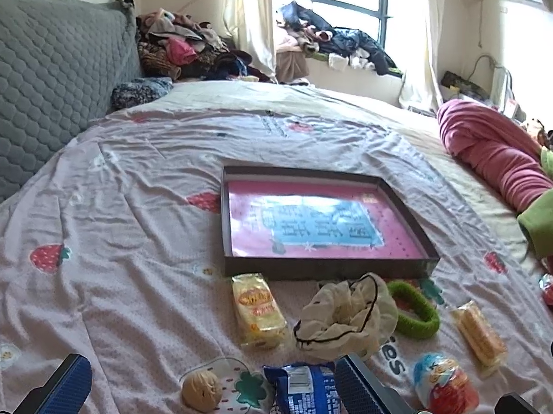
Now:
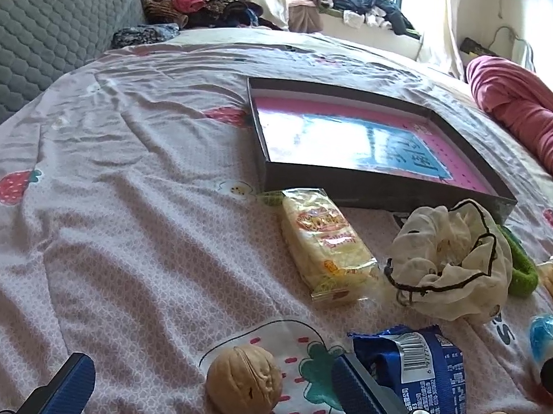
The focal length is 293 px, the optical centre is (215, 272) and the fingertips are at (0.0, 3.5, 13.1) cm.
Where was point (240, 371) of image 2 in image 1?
[197, 382]
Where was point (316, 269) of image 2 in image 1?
[248, 329]
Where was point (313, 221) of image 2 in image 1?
[249, 299]
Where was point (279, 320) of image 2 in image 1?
[223, 358]
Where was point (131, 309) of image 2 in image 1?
[141, 351]
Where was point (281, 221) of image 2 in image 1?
[232, 296]
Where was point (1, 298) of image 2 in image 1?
[59, 342]
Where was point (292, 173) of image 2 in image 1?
[242, 263]
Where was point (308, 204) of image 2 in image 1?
[248, 286]
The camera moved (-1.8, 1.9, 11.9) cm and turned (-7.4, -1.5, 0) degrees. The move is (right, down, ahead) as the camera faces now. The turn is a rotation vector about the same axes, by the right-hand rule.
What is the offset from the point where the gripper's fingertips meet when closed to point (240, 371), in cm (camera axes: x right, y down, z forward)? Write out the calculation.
Same point in image 1: (197, 382)
Lens distortion: too large to triangulate
Depth by eye ≈ 11.3 cm
Right of the camera ≈ 1.0 cm
Down from the camera ≈ 4.0 cm
From the fingertips = (right, down, depth) - fingertips = (1.0, 4.0, 11.3) - (0.0, 3.5, 13.1) = (1.0, 0.5, -1.8) cm
Is that point where the fingertips would close? yes
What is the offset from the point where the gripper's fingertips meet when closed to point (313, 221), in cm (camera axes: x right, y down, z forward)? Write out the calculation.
Same point in image 1: (249, 299)
Lens distortion: too large to triangulate
Depth by eye ≈ 16.6 cm
Right of the camera ≈ 5.8 cm
Down from the camera ≈ -3.0 cm
From the fingertips = (right, down, depth) - fingertips = (5.8, -3.0, 16.6) - (0.0, 3.5, 13.1) = (5.8, -6.5, 3.5) cm
Is that point where the fingertips would close? no
